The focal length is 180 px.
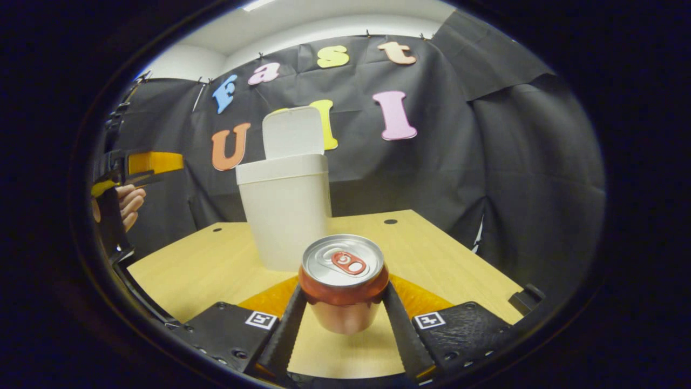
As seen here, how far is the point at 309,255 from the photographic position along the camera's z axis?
0.109 meters

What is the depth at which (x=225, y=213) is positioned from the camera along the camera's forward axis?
85.6 cm

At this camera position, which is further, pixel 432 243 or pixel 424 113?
pixel 424 113

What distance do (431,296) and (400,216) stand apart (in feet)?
2.116

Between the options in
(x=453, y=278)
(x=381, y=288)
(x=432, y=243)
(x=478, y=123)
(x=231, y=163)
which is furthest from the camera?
(x=231, y=163)

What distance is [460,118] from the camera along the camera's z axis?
0.640 metres

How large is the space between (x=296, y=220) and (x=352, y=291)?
10.94 inches

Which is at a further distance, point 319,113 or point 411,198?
point 411,198

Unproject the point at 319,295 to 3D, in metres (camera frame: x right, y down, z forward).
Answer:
(-0.018, 0.067, 0.091)

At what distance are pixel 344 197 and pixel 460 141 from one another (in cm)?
65.8

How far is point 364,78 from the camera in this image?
27.20 inches

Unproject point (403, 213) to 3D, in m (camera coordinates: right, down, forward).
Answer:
(0.246, 0.069, 0.747)

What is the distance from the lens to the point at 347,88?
0.715 m

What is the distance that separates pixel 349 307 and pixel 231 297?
0.337 m

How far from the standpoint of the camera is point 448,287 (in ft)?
0.794

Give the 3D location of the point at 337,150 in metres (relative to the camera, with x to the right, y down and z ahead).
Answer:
(-0.050, -0.258, 0.763)

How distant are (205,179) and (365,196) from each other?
39.48 inches

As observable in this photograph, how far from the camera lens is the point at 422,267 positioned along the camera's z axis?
1.091ft

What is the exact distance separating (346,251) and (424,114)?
2.740 ft

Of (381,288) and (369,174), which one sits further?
(369,174)

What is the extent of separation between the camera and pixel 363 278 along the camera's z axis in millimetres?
93

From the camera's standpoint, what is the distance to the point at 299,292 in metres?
0.102

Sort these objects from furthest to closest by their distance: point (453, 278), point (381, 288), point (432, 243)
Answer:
1. point (432, 243)
2. point (453, 278)
3. point (381, 288)
